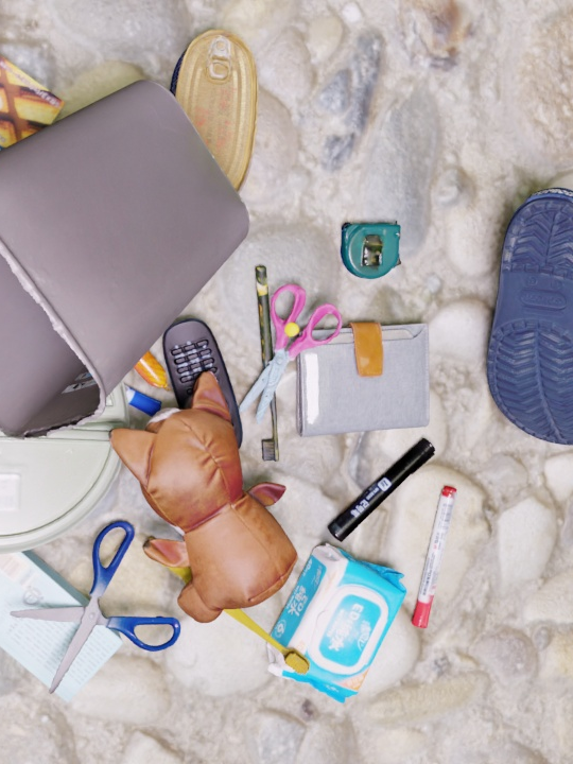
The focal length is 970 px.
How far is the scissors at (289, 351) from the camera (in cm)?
89.5
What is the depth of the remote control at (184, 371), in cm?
89.4
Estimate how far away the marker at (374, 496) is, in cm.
95.2
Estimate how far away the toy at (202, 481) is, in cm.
86.2
